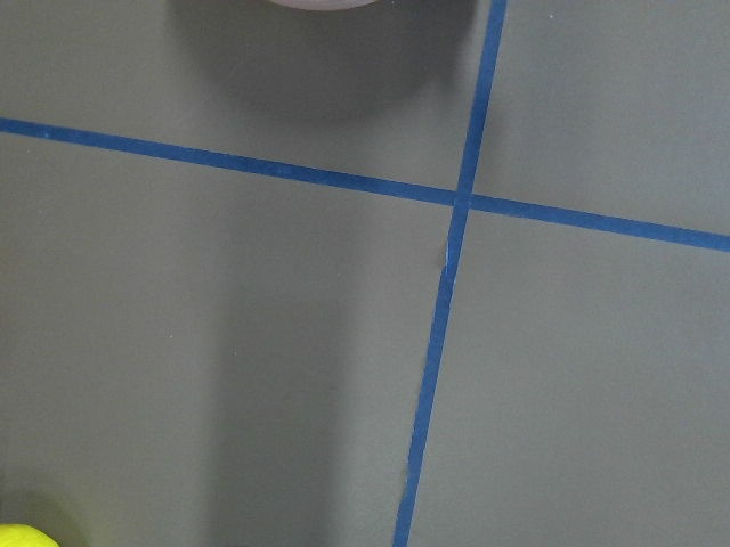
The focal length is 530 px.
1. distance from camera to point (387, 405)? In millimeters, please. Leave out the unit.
355
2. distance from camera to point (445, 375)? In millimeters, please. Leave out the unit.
352
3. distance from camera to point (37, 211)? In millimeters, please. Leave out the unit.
366
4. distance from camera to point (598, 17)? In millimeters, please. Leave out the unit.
337
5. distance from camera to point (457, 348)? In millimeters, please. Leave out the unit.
351
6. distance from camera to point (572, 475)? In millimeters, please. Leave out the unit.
349
